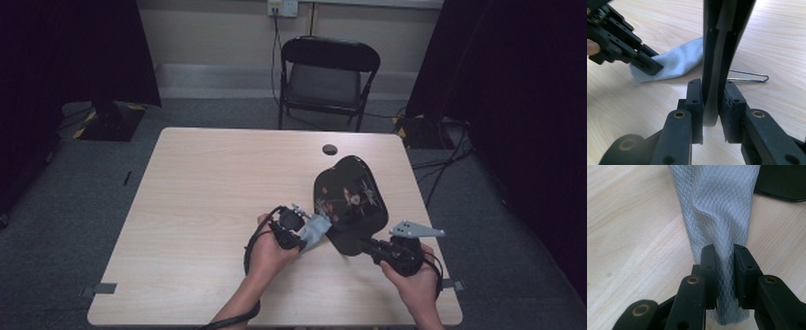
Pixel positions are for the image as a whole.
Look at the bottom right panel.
Q: Please identify which of the plate seen at x=804, y=182 and the cloth seen at x=718, y=206 is nearest the camera.
A: the cloth
Q: Please identify which of the spot at x=679, y=214 and the spot at x=701, y=186 is nearest the camera.
A: the spot at x=701, y=186
Q: Please identify which of the spot at x=802, y=203 and the spot at x=726, y=304 is nearest the camera.
A: the spot at x=726, y=304
